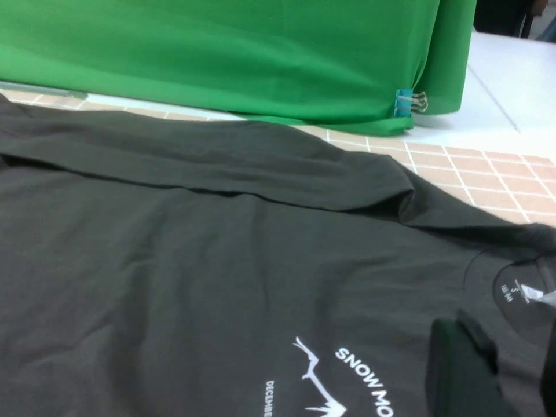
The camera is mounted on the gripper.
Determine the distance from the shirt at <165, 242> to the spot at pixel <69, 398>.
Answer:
Around 14.6cm
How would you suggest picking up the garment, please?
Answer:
Pinch a folded edge and lift gently.
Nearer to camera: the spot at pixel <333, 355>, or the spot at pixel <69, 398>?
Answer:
The spot at pixel <69, 398>
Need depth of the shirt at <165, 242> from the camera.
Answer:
Around 41.0cm
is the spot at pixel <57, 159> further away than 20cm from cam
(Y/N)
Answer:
Y
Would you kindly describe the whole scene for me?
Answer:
A dark grey garment with white printed lettering and graphics lies spread out, with a folded section along its far side. Behind it hangs a bright green cloth held by a blue and metal clip, next to a white surface. Dark gripper fingers can be seen at the lower right.
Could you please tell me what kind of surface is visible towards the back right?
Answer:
It is a light tan or pinkish surface marked with a white grid of lines.
